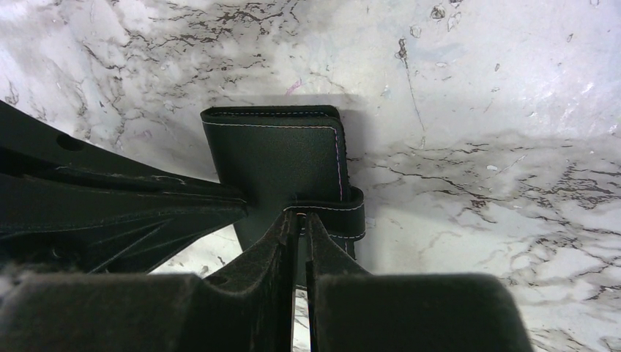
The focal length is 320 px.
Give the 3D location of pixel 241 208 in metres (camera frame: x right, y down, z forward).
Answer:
(-0.037, 0.016, 0.167)

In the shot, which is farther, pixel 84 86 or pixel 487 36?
pixel 84 86

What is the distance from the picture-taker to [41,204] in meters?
0.109

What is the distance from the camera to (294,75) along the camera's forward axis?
14.1 centimetres

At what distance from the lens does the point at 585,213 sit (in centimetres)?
12.1

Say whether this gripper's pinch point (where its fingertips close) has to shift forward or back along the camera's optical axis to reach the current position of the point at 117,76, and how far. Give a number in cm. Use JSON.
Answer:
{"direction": "forward", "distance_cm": 3.8}

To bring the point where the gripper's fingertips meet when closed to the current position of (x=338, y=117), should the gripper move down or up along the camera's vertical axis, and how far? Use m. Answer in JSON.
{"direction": "up", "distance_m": 0.045}

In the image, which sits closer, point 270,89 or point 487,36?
point 487,36

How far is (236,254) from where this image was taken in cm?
23.1

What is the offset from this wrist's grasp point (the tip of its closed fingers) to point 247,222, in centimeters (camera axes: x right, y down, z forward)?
(-3.2, 0.7, 3.5)

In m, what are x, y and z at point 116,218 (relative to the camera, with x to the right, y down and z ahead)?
(-0.078, 0.016, 0.126)

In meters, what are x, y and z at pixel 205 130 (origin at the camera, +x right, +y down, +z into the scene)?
(-0.054, -0.024, 0.162)

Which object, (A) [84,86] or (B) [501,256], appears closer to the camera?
(B) [501,256]

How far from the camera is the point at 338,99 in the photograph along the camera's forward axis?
5.44 inches

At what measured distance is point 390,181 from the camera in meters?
0.148

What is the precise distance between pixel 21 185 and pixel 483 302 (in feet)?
0.459

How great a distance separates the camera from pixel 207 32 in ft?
0.484

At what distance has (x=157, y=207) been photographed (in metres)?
0.136

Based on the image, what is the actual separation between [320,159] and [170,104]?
100 millimetres

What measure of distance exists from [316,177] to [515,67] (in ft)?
0.283

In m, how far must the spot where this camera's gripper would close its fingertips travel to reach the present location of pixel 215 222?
0.048

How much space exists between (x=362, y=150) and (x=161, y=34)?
0.382 feet

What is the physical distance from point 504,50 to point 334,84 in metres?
0.063

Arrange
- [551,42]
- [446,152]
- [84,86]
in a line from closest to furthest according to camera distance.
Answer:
[551,42] → [446,152] → [84,86]

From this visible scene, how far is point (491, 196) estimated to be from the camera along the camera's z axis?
0.434 ft

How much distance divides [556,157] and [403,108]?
58 millimetres

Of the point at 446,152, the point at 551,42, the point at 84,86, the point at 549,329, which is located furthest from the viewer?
the point at 84,86
